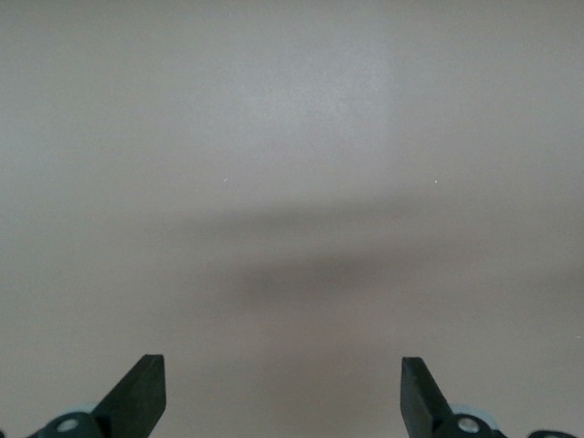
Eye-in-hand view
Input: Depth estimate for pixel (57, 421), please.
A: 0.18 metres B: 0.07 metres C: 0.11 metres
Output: C
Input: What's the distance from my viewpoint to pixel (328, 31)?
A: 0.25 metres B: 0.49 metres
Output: B
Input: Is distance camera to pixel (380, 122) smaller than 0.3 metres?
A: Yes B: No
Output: B
